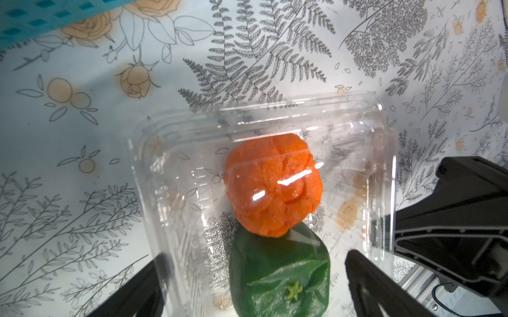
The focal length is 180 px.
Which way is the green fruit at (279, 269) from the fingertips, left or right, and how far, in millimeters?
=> Right 13 mm.
